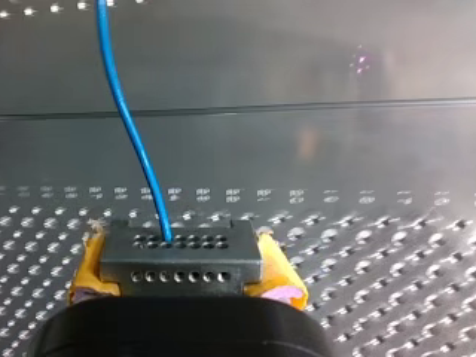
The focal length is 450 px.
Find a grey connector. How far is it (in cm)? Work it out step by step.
Location: (180, 258)
Edges: (100, 258), (259, 258)
Span in the image = 259 - 100 = 159 px
Actual span ≈ 4.2 cm
Distance = focal length × actual span / span in the image = 450 × 4.2 / 159 = 11.9 cm
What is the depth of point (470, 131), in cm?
24.3
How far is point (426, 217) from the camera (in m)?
0.262
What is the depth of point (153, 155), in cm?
30.1
